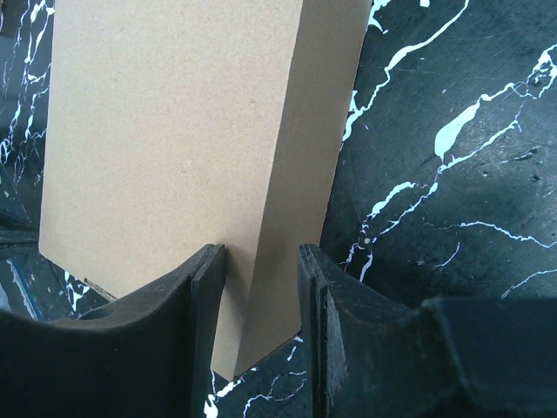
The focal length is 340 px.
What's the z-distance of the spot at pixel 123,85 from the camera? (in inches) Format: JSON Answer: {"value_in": 6.9}
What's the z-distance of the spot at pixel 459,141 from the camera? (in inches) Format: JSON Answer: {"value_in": 5.9}
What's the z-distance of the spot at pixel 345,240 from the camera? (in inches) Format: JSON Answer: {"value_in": 7.2}
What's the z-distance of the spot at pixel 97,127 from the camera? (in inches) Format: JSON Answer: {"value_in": 7.5}
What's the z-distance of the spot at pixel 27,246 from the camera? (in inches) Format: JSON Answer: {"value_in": 10.1}
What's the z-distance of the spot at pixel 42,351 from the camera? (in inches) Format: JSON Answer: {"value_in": 1.3}
